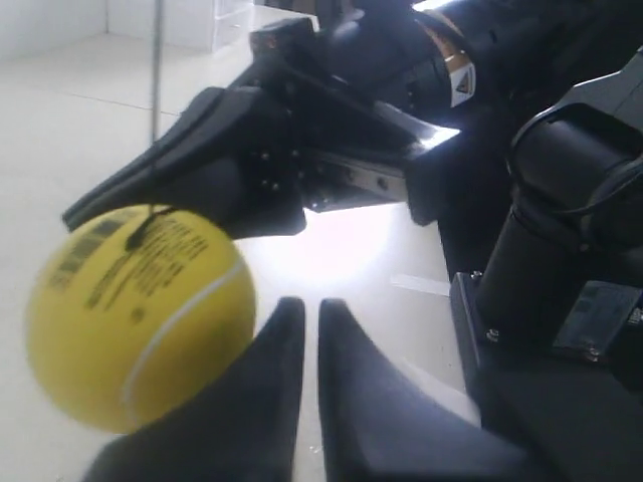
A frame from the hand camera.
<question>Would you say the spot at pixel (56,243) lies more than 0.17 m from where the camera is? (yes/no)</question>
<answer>Yes.</answer>
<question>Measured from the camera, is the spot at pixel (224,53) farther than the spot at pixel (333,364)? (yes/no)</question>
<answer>Yes.</answer>
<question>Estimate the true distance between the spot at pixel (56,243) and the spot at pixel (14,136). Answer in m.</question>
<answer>0.239</answer>
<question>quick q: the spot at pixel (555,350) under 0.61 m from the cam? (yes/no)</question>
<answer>Yes.</answer>
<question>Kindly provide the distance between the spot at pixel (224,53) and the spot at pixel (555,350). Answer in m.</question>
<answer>0.908</answer>
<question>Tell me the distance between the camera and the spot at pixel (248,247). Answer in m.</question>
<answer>0.455</answer>
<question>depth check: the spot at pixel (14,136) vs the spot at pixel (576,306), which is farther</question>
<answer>spot at pixel (14,136)</answer>
